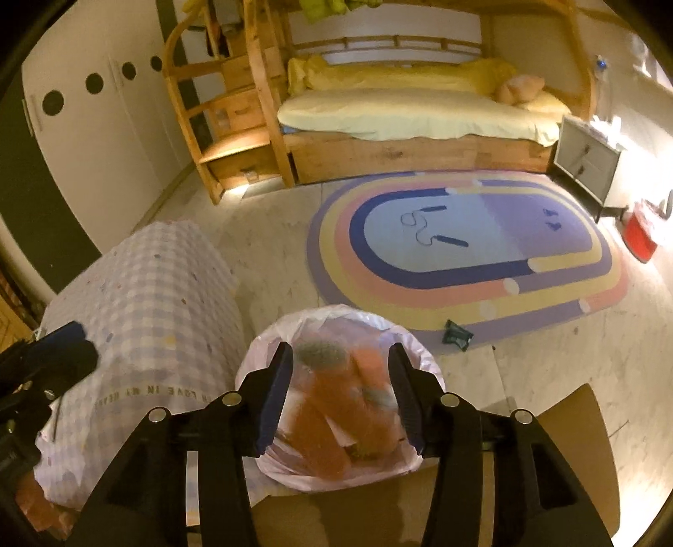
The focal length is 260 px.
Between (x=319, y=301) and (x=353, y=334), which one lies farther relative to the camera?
(x=319, y=301)

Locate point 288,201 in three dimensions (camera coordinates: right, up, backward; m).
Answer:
(-0.237, 0.392, -1.140)

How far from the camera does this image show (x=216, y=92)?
70.41 inches

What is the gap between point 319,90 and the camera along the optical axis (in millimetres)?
1406

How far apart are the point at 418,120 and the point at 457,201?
0.408 metres

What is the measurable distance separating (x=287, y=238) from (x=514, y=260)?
32.38 inches

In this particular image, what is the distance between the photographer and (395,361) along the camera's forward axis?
0.108 m

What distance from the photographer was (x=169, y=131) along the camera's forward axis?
4.833 ft

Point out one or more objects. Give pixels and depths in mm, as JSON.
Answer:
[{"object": "lined trash bin", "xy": [337, 337], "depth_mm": 400}, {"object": "dark wrapper", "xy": [457, 335], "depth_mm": 607}]

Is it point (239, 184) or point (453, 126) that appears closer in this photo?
point (453, 126)

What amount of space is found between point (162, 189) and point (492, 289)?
6.838 feet

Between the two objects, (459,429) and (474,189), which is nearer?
(459,429)

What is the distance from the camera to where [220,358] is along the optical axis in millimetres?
335

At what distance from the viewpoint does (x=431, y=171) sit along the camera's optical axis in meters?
1.153

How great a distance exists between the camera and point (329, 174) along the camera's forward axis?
46.17 inches

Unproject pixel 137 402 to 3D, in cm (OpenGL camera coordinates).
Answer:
(-19.3, -11.1, -17.1)

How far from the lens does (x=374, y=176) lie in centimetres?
117.9

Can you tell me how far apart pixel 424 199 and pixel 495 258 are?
40.5 centimetres
